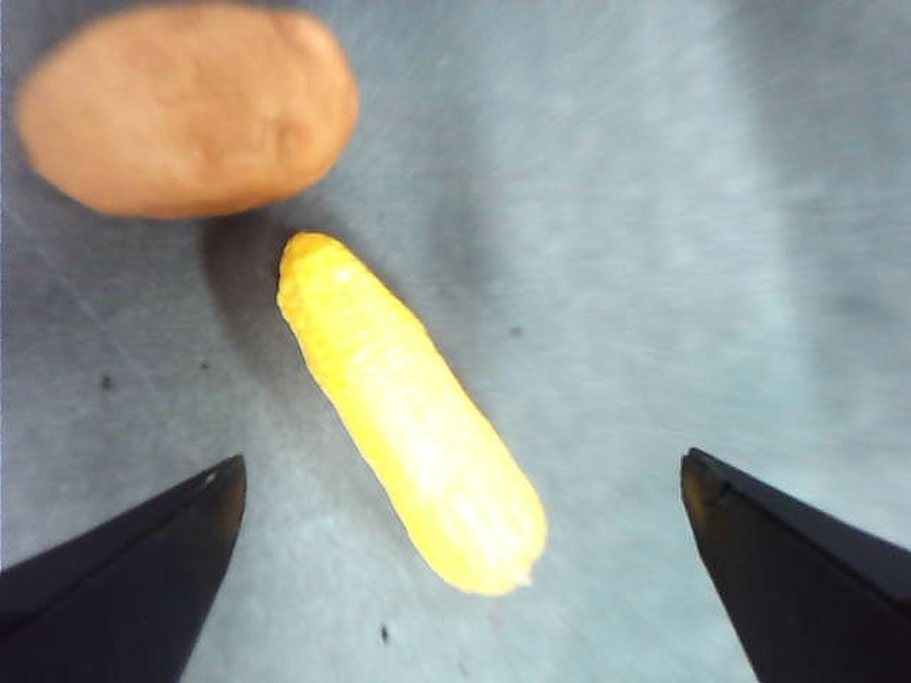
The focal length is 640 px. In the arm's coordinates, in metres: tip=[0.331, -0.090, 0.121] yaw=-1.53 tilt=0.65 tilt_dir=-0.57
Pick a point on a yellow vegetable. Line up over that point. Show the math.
Yellow vegetable: pixel (406, 407)
Spot straight below the gripper: (363, 466)
Offset right in the image ≈ 0.009 m
Offset up in the image ≈ 0.019 m
Image right, in the arm's axes = (cos(yaw), sin(yaw)) = (cos(-1.53), sin(-1.53)) = (0.041, -0.999)
Image up, in the arm's axes = (-sin(yaw), cos(yaw)) = (0.999, 0.041)
Move = offset right * image right + offset up * image up = 0.009 * (0.041, -0.999) + 0.019 * (0.999, 0.041) = (0.019, -0.008) m
New position = tip + move = (0.331, -0.090) + (0.019, -0.008) = (0.350, -0.098) m
Length of the move = sqrt(0.019^2 + (-0.008)^2) = 0.021 m
Already lined up (within 0.02 m)? 0.021 >= 0.02, so no
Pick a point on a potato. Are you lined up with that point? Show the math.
Potato: pixel (184, 108)
Spot straight below the gripper: (363, 466)
Offset right in the image ≈ -0.058 m
Offset up in the image ≈ 0.095 m
Image right, in the arm's axes = (cos(yaw), sin(yaw)) = (cos(-1.53), sin(-1.53)) = (0.041, -0.999)
Image up, in the arm's axes = (-sin(yaw), cos(yaw)) = (0.999, 0.041)
Move = offset right * image right + offset up * image up = -0.058 * (0.041, -0.999) + 0.095 * (0.999, 0.041) = (0.093, 0.062) m
New position = tip + move = (0.331, -0.090) + (0.093, 0.062) = (0.424, -0.028) m
Length of the move = sqrt(0.093^2 + 0.062^2) = 0.112 m
Lined up (within 0.02 m)? 0.112 >= 0.02, so no
